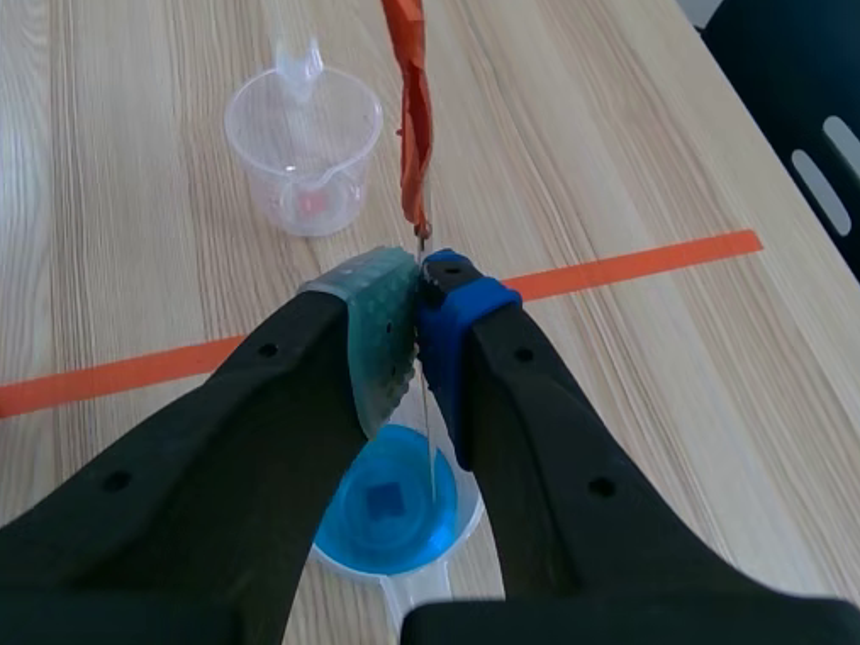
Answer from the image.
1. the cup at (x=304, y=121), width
Just about 10.4 cm.
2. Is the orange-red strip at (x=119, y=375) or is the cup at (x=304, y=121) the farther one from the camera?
That's the cup.
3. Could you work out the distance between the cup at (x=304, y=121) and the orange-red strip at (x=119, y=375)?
approx 20.7 cm
